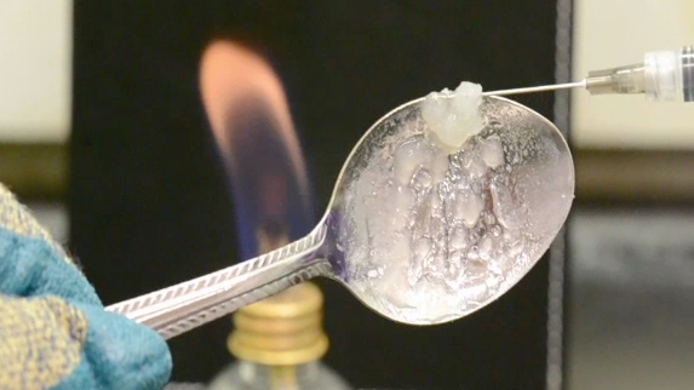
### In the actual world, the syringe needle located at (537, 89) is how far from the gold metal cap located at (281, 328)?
Around 8.8 centimetres, point to point.

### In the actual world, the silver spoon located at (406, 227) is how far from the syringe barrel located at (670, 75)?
Around 5.9 centimetres, point to point.

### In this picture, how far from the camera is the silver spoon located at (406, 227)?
Estimated at 27.9 centimetres.

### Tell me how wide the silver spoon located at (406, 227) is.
It's about 4.1 centimetres across.

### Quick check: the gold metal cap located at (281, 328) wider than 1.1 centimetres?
yes

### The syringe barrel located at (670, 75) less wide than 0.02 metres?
yes

